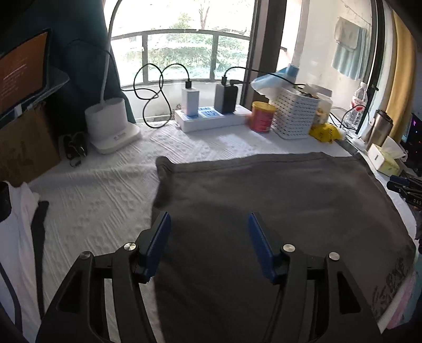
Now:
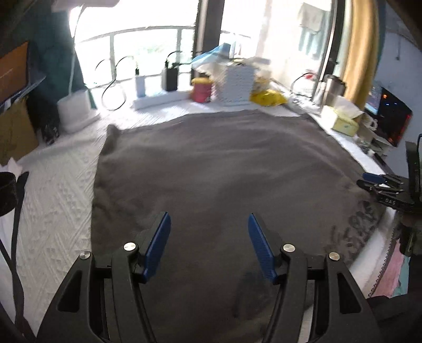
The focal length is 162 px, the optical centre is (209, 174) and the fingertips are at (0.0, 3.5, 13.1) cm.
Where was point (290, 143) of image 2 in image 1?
[355, 203]
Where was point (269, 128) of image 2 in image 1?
[335, 180]
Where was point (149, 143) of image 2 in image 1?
[216, 193]
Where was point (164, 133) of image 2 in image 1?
[232, 179]
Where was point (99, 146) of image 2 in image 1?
[147, 185]
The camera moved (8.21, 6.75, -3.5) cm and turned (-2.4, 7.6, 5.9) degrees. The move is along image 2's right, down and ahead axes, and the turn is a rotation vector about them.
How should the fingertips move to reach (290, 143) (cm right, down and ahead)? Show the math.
In image 1: (355, 203)
Lens distortion: too large to triangulate
Depth ≈ 27.7 cm
Right of the camera ≈ 15.4 cm
Down from the camera ≈ -5.9 cm
Offset = (right, down, depth) - fingertips = (15.4, -5.9, 27.7) - (0.0, 3.5, 13.1) = (15.4, -9.4, 14.6) cm
Is that point where the fingertips would close? no
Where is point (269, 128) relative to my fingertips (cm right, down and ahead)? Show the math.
In image 1: (335, 180)
Lens distortion: too large to triangulate
Depth ≈ 29.5 cm
Right of the camera ≈ 11.7 cm
Down from the camera ≈ -9.1 cm
Offset = (right, down, depth) - fingertips = (11.7, -9.1, 29.5) - (0.0, 3.5, 13.1) = (11.7, -12.6, 16.4) cm
Is that point where the fingertips would close? no
